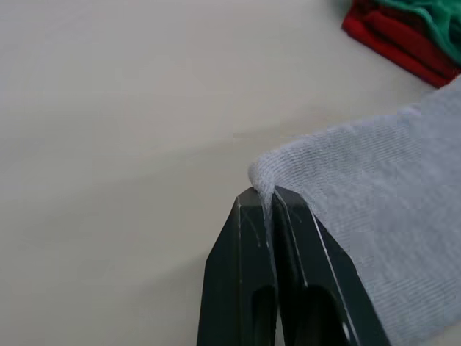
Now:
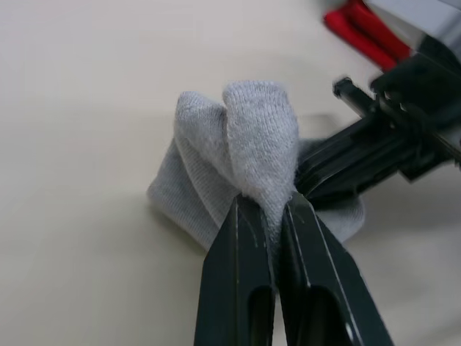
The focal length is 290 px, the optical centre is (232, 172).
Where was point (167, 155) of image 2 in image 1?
hidden
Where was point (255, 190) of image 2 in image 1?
moved
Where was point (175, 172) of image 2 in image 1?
hidden
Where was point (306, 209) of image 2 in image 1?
on the gripper
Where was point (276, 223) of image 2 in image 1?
moved
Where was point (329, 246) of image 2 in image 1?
on the gripper
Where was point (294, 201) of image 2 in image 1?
on the gripper
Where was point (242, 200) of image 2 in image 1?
on the gripper
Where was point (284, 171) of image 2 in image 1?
moved
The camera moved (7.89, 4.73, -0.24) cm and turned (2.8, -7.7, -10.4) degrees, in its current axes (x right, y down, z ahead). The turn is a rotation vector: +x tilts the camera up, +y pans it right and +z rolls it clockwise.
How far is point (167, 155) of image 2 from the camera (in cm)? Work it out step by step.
In image 1: hidden, so can't triangulate
Depth by eye ≈ 12.6 cm
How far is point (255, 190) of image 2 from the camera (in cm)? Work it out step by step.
In image 1: it moved, so can't triangulate
Depth by eye ≈ 7.7 cm
